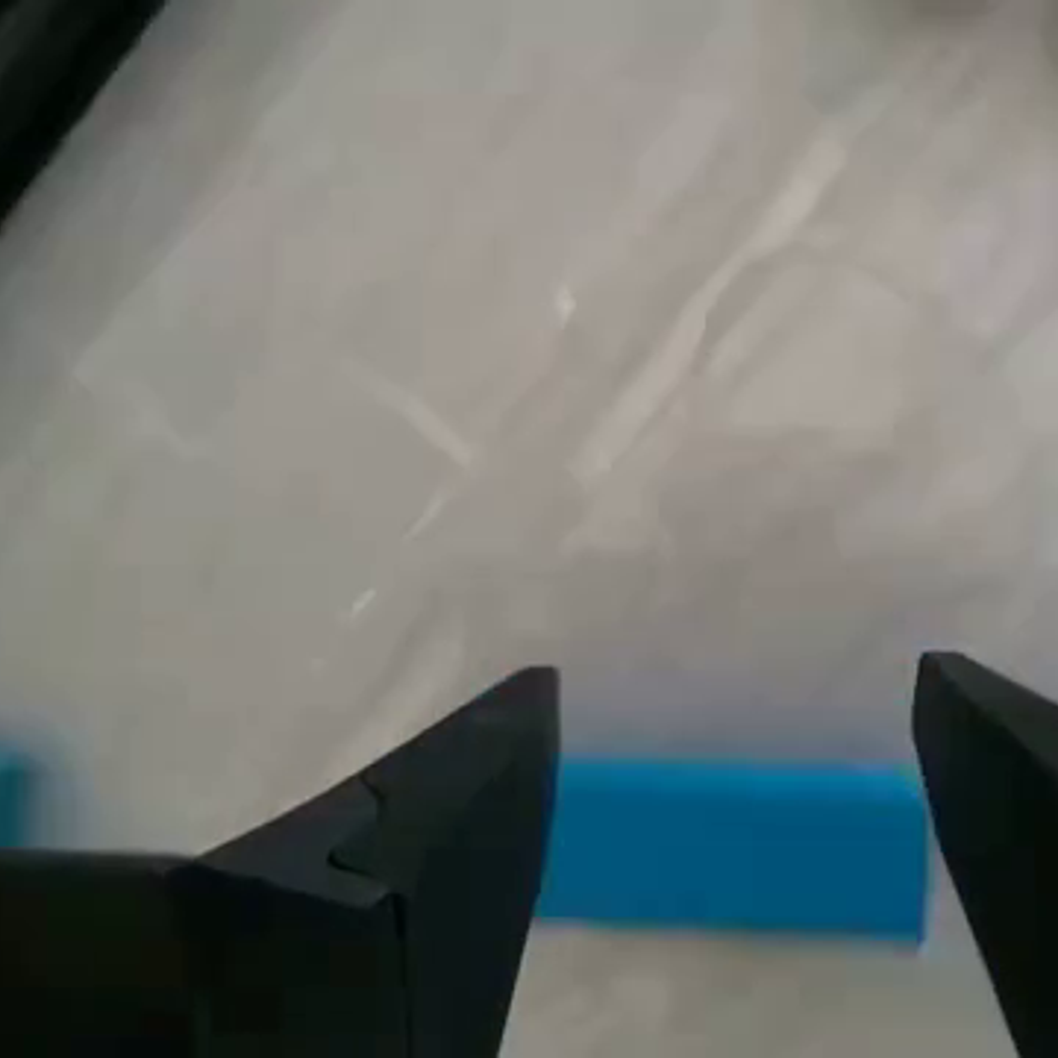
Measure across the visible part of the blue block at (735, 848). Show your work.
True size ~ 2.5 cm
Opposite edges: (731, 928), (740, 763)
Size in pixels = sqrt((740 - 731)**2 + (928 - 763)**2) = 165 px
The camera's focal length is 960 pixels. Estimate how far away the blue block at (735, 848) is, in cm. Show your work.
Distance from the camera = focal length * true size / size in pixels = 960 * 2.5 / 165 = 14.5 cm
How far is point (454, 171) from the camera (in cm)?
15.9
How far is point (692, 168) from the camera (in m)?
0.15
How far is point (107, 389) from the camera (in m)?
0.17
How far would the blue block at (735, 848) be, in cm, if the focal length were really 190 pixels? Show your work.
Distance from the camera = focal length * true size / size in pixels = 190 * 2.5 / 165 = 2.9 cm
